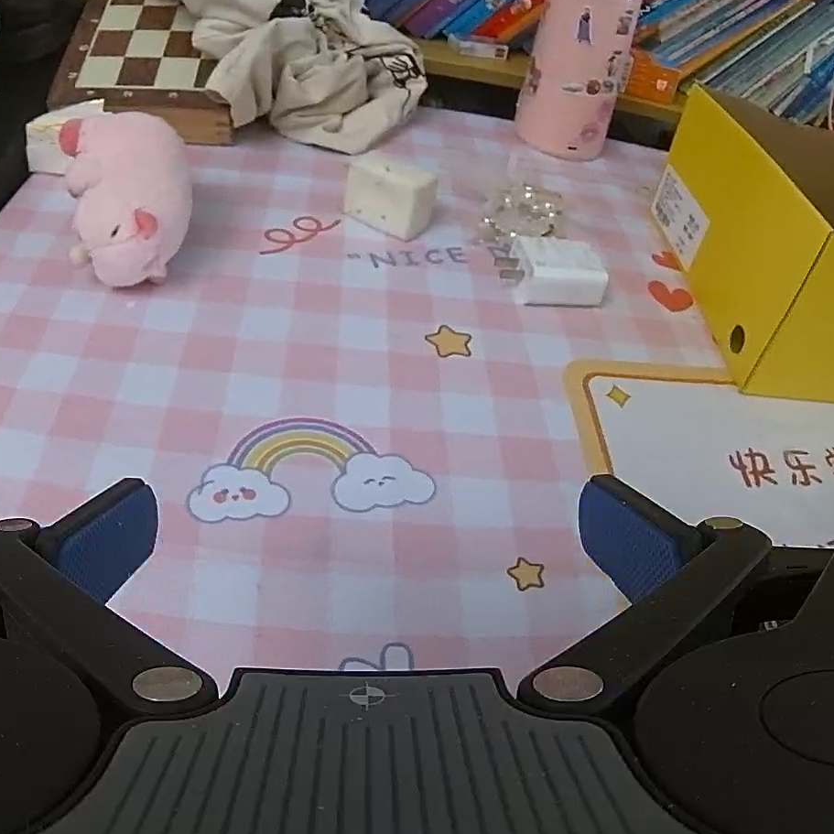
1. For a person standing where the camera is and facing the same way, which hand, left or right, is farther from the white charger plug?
left
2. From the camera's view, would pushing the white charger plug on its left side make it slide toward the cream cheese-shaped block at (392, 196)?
no
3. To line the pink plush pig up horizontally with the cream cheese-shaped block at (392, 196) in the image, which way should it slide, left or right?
right
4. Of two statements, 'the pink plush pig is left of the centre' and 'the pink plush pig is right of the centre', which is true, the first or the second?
the first
